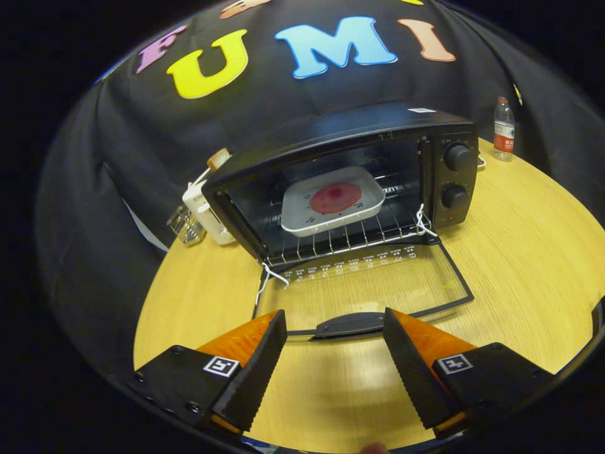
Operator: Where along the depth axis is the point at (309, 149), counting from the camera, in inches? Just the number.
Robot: 7.4
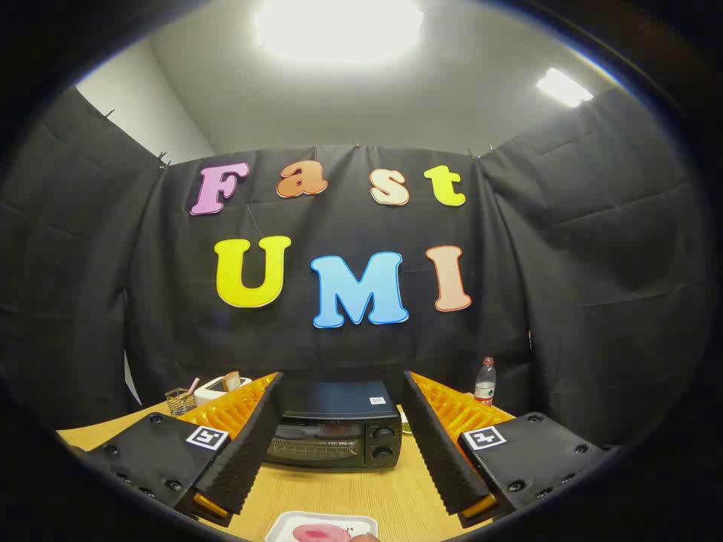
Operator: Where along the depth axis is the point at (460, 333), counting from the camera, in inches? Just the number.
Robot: 34.2
